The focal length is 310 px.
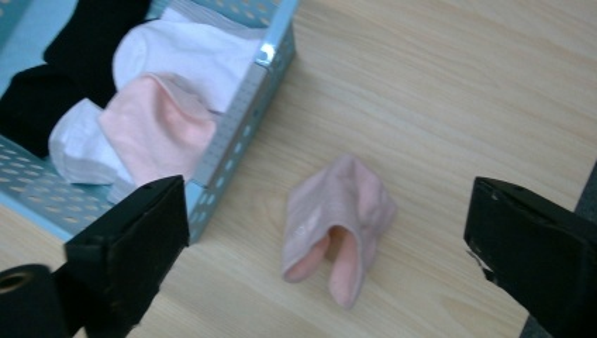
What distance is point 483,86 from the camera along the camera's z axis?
0.25 metres

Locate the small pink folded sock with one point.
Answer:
(338, 227)

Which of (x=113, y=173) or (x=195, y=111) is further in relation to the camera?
(x=113, y=173)

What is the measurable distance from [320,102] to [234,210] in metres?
0.12

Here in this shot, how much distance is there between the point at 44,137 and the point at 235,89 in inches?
7.34

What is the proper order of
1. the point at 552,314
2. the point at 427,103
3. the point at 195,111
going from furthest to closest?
the point at 427,103
the point at 195,111
the point at 552,314

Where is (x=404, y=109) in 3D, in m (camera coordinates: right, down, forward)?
(0.090, -0.051, 0.254)

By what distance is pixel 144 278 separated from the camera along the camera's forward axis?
0.07 metres

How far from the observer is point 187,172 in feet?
0.78

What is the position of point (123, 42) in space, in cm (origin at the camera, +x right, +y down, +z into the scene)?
(-15.0, -10.9, 26.1)

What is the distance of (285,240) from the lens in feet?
0.78

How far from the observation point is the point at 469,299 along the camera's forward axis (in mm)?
230

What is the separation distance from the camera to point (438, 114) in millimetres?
250

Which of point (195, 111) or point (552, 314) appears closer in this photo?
point (552, 314)

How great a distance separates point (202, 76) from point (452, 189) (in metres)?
0.22

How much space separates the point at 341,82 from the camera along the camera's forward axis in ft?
0.86

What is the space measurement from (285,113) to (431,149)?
0.12 metres

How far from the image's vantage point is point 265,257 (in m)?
0.25
